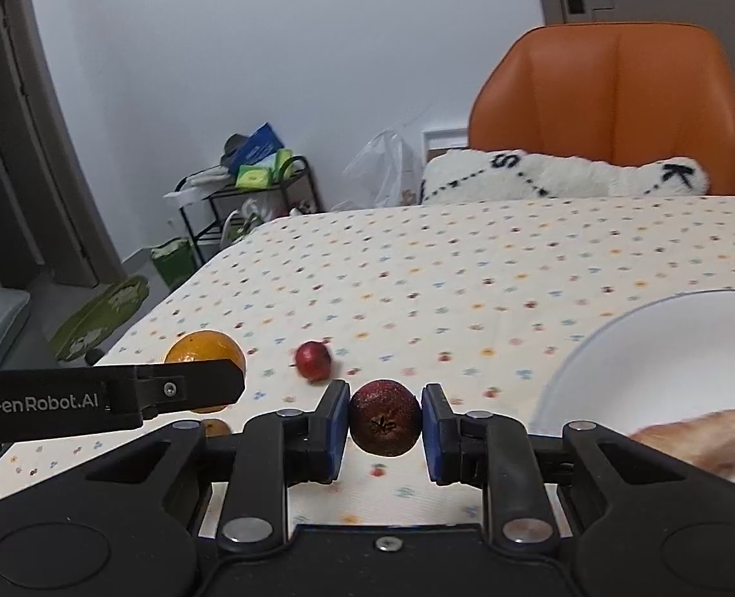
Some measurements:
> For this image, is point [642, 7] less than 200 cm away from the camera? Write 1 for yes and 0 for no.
1
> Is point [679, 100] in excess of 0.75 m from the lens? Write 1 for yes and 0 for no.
0
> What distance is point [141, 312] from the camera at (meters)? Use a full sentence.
From the lens, point [141, 312] is about 2.151 m away.
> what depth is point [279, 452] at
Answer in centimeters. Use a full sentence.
The camera sees point [279, 452] at a depth of 8.2 cm.
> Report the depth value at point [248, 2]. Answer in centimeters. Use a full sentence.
Relative to the camera, point [248, 2] sits at a depth of 160.2 cm.
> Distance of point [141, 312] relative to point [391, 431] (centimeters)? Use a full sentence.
The straight-line distance between point [391, 431] and point [141, 312] is 231.3 cm.
